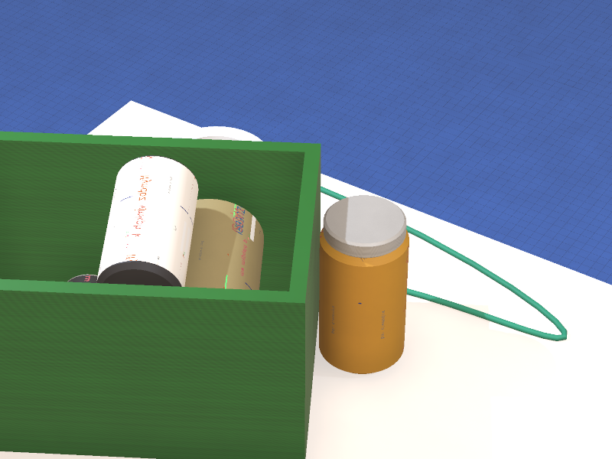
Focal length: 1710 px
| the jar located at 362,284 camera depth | 1.4 m |
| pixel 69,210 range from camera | 1.4 m |
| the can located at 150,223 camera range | 1.3 m |
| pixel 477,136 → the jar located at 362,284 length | 1.7 m |
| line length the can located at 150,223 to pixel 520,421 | 0.3 m |
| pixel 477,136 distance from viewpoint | 3.0 m |
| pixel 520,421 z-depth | 1.4 m |
